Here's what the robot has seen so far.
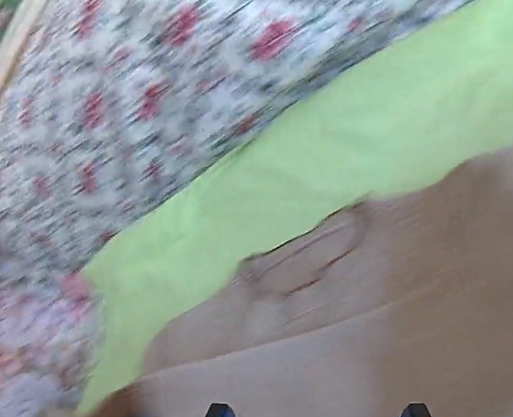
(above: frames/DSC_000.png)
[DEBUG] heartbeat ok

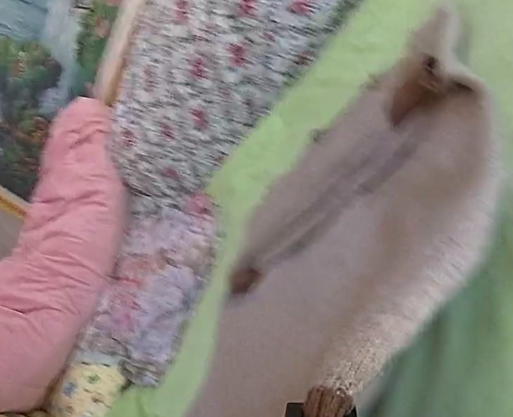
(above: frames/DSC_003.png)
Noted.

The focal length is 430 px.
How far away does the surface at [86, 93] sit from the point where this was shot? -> 48.5 inches
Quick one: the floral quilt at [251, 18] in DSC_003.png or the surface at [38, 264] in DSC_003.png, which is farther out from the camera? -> the surface at [38, 264] in DSC_003.png
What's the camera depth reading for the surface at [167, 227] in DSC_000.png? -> 23.0 inches
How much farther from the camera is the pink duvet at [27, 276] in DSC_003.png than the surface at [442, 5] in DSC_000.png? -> 20.5 inches
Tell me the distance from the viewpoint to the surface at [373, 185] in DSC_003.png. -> 15.5 inches
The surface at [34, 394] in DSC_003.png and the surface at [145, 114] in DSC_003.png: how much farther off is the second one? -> 6.3 inches
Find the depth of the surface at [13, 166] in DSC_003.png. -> 61.5 inches
